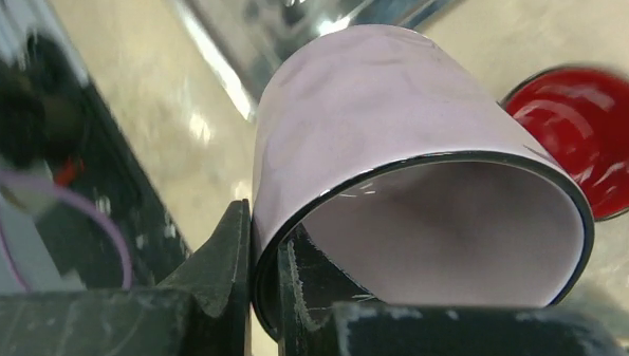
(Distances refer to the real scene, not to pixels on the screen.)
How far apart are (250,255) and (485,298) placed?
3.43 inches

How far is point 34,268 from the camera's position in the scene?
42.8 centimetres

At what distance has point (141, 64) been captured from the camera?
0.413 m

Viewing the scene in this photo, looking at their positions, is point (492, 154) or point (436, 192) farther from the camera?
point (436, 192)

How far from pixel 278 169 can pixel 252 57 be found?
292 mm

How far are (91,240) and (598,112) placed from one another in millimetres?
414

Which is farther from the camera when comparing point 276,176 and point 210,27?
point 210,27

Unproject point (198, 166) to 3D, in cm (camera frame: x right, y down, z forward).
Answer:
(-10.4, -1.0, 40.2)

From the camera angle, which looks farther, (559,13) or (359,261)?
(559,13)

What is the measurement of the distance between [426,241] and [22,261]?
42.5cm

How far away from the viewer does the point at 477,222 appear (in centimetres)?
16.0

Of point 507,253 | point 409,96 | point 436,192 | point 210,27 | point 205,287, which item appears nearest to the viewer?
point 205,287

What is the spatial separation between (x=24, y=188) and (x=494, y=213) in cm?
43.9

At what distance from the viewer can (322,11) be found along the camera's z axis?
1.242 feet

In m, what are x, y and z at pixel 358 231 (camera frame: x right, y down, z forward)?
(0.016, 0.020, 0.174)

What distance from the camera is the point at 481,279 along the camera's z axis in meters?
0.153

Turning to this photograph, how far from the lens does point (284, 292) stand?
81mm

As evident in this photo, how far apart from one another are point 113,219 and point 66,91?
0.439 ft

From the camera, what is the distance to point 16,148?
0.327 metres

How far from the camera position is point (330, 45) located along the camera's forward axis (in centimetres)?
14.9

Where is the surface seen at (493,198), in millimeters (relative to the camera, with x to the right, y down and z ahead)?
(57, 6, 154)

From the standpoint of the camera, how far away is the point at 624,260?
1.113 feet

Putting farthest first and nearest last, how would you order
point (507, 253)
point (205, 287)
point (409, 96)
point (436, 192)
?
point (436, 192), point (507, 253), point (409, 96), point (205, 287)
